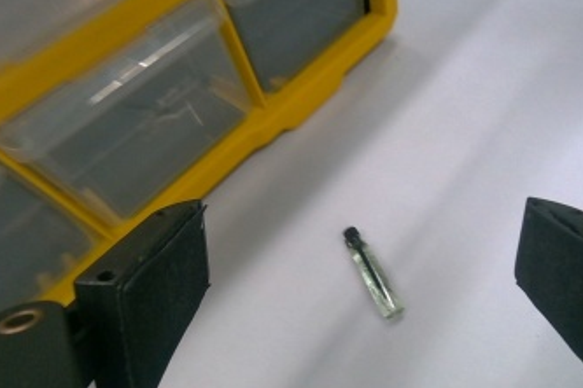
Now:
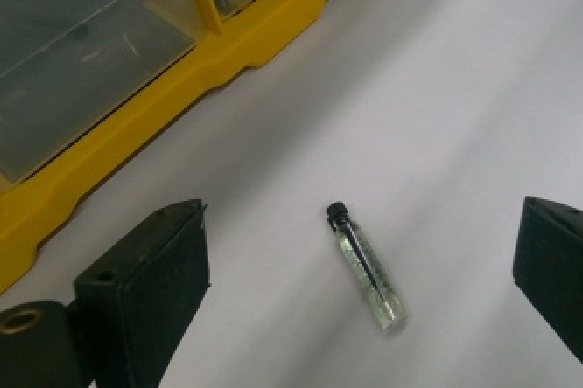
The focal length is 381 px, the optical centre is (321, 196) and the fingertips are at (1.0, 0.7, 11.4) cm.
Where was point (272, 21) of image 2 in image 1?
[302, 95]
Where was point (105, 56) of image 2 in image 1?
[181, 128]
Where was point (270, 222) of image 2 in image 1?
[301, 244]
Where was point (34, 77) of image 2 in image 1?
[137, 146]
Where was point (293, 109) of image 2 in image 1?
[319, 159]
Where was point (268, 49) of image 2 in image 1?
[300, 116]
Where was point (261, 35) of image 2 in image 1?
[294, 106]
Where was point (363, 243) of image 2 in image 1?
[371, 256]
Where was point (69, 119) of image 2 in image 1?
[158, 174]
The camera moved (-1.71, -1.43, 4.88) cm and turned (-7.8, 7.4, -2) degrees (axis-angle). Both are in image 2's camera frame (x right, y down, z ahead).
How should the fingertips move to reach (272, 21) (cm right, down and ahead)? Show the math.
Same point in image 1: (302, 95)
Lens distortion: small
With the camera's turn undone = (302, 95) rotated by (7.8, -7.4, 2) degrees = (255, 33)
Parallax in x = 255 - 272 = -17 px
Pixels from centre = 255 - 321 = -66 px
Depth = (focal length * move right - pixels from centre * move ahead) / parallax = (381 * (-1.71) - (-66) * 4.88) / (-17) = (-651.51 - (-322.08)) / (-17) = -329.43 / (-17) = 19.4 cm
Right of the camera = (x - centre x) * depth / focal length = (272 - 321) * 19.4 / 381 = -2.5 cm
Down from the camera = (y - centre y) * depth / focal length = (21 - 196) * 19.4 / 381 = -8.9 cm
From the fingertips = (right, down, depth) - fingertips = (-2.5, -8.9, 19.4) - (1.0, 0.7, 11.4) = (-3.5, -9.6, 8.0) cm
Would closing now pinch that exact spot? no
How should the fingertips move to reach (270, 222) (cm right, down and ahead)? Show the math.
Same point in image 1: (301, 244)
Lens distortion: small
With the camera's turn undone = (301, 244) rotated by (7.8, -7.4, 2) degrees = (251, 191)
Parallax in y = 191 - 222 = -31 px
Pixels from centre = 191 - 196 = -5 px
Depth = (focal length * move down - pixels from centre * move ahead) / parallax = (381 * (-1.43) - (-5) * 4.88) / (-31) = (-544.83 - (-24.4)) / (-31) = -520.43 / (-31) = 16.8 cm
Right of the camera = (x - centre x) * depth / focal length = (270 - 321) * 16.8 / 381 = -2.2 cm
Down from the camera = (y - centre y) * depth / focal length = (222 - 196) * 16.8 / 381 = 1.1 cm
From the fingertips = (right, down, depth) - fingertips = (-2.2, 1.1, 16.8) - (1.0, 0.7, 11.4) = (-3.2, 0.4, 5.4) cm
Would closing now pinch that exact spot? no
